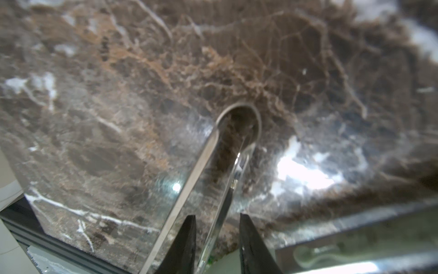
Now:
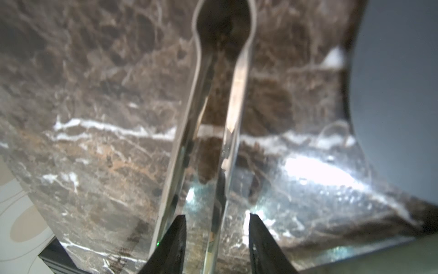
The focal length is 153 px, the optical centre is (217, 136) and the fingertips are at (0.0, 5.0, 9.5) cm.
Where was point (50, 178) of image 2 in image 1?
[16, 86]
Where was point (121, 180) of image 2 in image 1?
[118, 84]
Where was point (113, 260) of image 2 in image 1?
[90, 222]
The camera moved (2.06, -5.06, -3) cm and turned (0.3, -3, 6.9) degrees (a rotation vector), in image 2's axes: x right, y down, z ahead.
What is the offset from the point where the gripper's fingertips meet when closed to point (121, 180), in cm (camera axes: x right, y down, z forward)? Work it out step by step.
Same point in image 1: (118, 84)
Lens distortion: small
Without the rotation = (118, 84) rotated by (-0.3, 3, -6.9) degrees = (124, 98)
Shift in y = 98 - 180 = -82 px
Pixels from centre = 98 - 136 = -38 px
Depth = (focal length * move down - pixels from centre * move ahead) / shift = (153 * (-5.06) - (-38) * (-3)) / (-82) = (-774.18 - 114) / (-82) = -888.18 / (-82) = 10.8 cm
Right of the camera ~ -6.8 cm
Down from the camera ~ 2.9 cm
Offset = (right, down, depth) - fingertips = (-6.8, 2.9, 10.8) - (0.0, 5.0, 9.5) = (-6.8, -2.1, 1.3) cm
Between the fingers? no
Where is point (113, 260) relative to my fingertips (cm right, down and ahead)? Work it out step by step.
Same point in image 1: (90, 222)
Lens distortion: small, but non-square pixels can throw off triangulation
Depth by eye ~ 20.3 cm
Right of the camera ~ -13.9 cm
Down from the camera ~ 15.4 cm
Offset = (right, down, depth) - fingertips = (-13.9, 15.4, 20.3) - (0.0, 5.0, 9.5) = (-13.9, 10.4, 10.8) cm
Between the fingers? no
